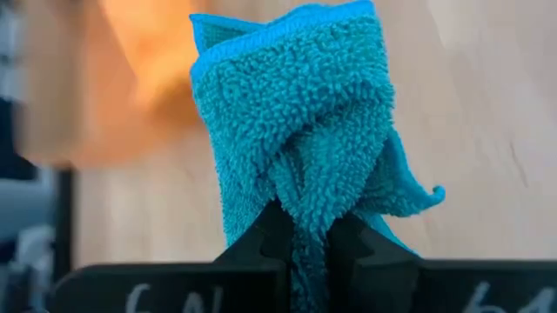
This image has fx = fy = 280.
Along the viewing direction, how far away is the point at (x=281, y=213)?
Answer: approx. 8.5 cm
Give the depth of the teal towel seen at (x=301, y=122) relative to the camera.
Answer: approx. 8.2 cm
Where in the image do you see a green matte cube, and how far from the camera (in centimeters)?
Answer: green matte cube not visible
